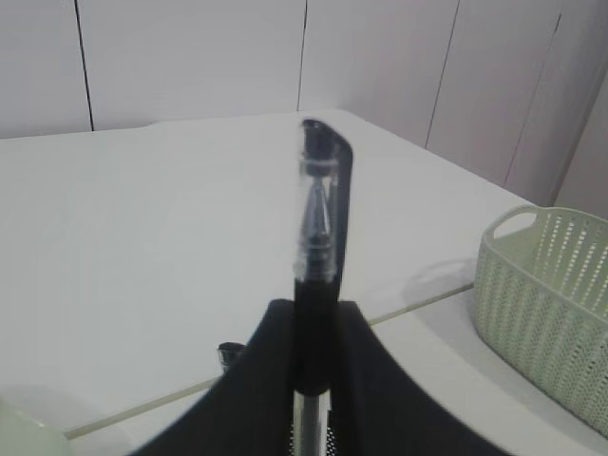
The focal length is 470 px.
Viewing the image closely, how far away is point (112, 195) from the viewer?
0.581 meters

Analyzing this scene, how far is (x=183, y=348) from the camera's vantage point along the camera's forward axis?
371mm

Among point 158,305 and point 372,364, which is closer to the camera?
point 372,364

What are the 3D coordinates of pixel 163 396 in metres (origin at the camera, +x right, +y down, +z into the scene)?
(-0.098, 0.129, 0.329)

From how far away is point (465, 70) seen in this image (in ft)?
3.805

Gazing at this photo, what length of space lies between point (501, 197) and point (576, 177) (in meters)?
1.131

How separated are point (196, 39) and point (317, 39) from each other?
24.4cm

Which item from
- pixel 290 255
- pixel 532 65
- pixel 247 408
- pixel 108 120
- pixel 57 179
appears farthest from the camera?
pixel 532 65

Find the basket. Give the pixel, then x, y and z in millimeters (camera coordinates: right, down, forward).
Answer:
[551, 313], at (175, 72, 334)

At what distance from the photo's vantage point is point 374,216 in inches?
23.50

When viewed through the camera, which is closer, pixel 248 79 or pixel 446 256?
pixel 446 256

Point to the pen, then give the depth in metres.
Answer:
[319,209], 0.106 metres

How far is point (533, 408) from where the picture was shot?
0.350 metres

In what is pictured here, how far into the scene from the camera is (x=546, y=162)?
156.6 cm

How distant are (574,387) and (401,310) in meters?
0.148

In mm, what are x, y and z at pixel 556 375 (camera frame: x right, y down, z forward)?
(185, 120, 346)

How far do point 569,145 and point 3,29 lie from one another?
1611mm

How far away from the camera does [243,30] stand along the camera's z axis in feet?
2.729

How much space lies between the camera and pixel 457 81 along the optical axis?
45.82 inches
